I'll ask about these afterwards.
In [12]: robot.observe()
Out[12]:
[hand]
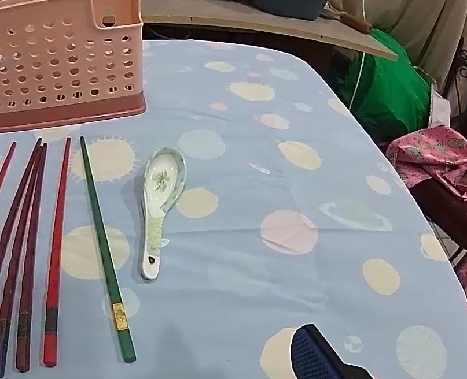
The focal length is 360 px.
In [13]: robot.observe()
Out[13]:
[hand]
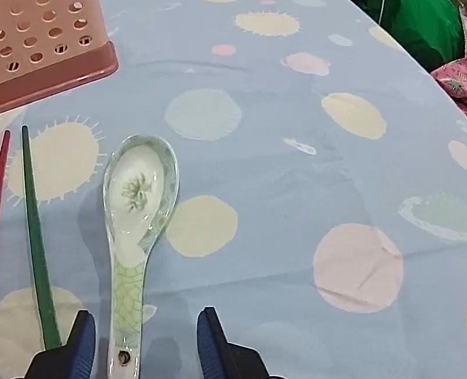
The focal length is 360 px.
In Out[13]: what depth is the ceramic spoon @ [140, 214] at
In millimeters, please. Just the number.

165

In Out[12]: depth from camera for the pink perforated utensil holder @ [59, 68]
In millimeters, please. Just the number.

323

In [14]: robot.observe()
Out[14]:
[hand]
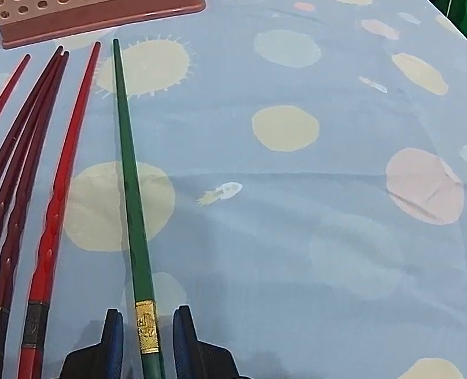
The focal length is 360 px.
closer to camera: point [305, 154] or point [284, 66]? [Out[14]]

point [305, 154]

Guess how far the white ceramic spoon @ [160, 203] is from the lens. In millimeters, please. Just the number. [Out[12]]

286

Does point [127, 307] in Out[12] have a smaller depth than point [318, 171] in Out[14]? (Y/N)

N

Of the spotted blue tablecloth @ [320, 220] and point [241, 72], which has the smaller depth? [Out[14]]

spotted blue tablecloth @ [320, 220]

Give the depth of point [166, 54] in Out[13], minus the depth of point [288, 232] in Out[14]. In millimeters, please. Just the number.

128

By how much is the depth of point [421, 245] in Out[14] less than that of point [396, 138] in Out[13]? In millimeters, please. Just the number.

80

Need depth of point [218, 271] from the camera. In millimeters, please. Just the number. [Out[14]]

136

